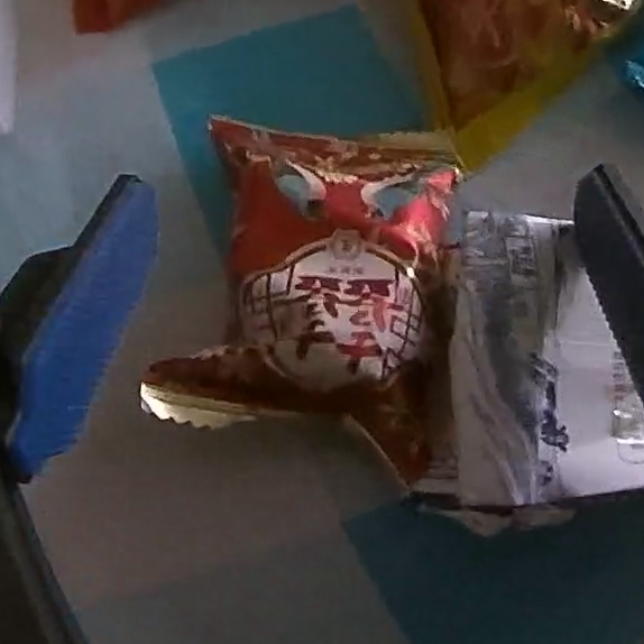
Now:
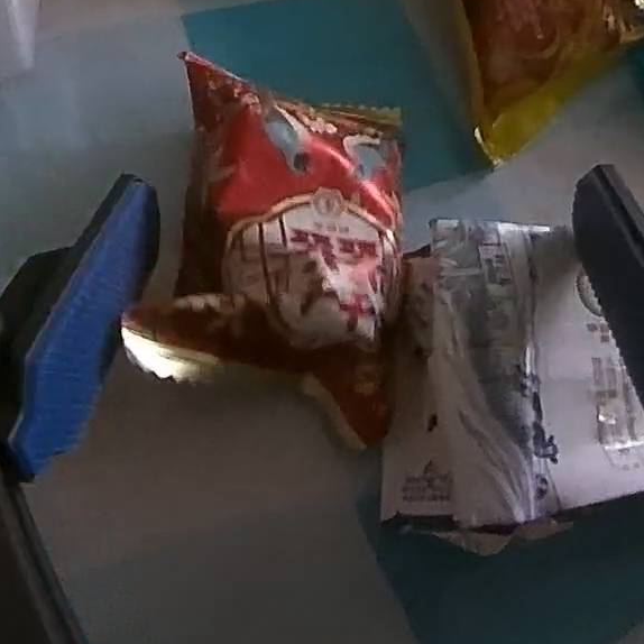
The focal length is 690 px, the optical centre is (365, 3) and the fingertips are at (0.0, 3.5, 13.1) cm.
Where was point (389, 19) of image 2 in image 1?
[356, 42]
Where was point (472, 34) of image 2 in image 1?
[435, 48]
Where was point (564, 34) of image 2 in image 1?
[524, 40]
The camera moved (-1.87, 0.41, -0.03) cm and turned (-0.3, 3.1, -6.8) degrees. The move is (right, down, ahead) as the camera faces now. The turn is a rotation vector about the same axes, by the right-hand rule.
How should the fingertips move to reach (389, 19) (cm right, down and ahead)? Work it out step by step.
Match in image 1: (356, 42)
Lens distortion: small
Corrected for the turn = (356, 42) rotated by (0.3, -3.1, 6.8) degrees = (314, 35)
Parallax in x = 314 − 389 = -75 px
Pixels from centre = 314 − 365 = -51 px
Depth = (focal length × move right − pixels from centre × move ahead) / parallax = (690 × (-1.87) − (-51) × (-0.03)) / (-75) = (-1290.3 − 1.53) / (-75) = -1291.83 / (-75) = 17.2 cm
Right of the camera = (x − centre x) × depth / focal length = (389 − 365) × 17.2 / 690 = 0.6 cm
Down from the camera = (y − centre y) × depth / focal length = (19 − 3) × 17.2 / 690 = 0.4 cm
From the fingertips = (right, down, depth) − fingertips = (0.6, 0.4, 17.2) − (0.0, 3.5, 13.1) = (0.6, -3.1, 4.1) cm
Between the fingers? no
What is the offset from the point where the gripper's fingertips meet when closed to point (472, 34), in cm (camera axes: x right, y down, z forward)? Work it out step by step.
Match in image 1: (435, 48)
Lens distortion: small
Corrected for the turn = (435, 48) rotated by (0.3, -3.1, 6.8) degrees = (392, 50)
Parallax in x = 392 − 472 = -80 px
Pixels from centre = 392 − 365 = 27 px
Depth = (focal length × move right − pixels from centre × move ahead) / parallax = (690 × (-1.87) − 27 × (-0.03)) / (-80) = (-1290.3 − (-0.81)) / (-80) = -1289.49 / (-80) = 16.1 cm
Right of the camera = (x − centre x) × depth / focal length = (472 − 365) × 16.1 / 690 = 2.5 cm
Down from the camera = (y − centre y) × depth / focal length = (34 − 3) × 16.1 / 690 = 0.7 cm
From the fingertips = (right, down, depth) − fingertips = (2.5, 0.7, 16.1) − (0.0, 3.5, 13.1) = (2.5, -2.8, 3.0) cm
Between the fingers? no
